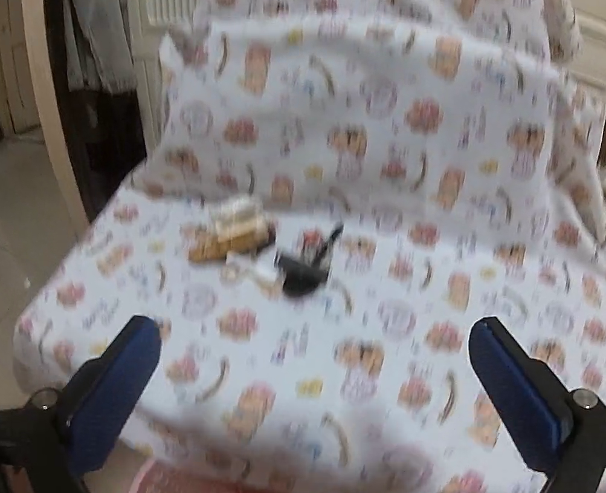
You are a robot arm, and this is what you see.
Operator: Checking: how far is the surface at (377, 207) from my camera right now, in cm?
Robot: 37.0 cm
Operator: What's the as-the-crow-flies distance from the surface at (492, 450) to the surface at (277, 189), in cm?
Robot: 30.6 cm
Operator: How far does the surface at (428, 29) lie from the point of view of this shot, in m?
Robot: 0.264 m
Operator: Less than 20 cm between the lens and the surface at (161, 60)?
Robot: No
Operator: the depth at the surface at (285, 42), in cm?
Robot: 28.6 cm
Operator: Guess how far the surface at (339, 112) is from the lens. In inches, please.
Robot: 12.3 in
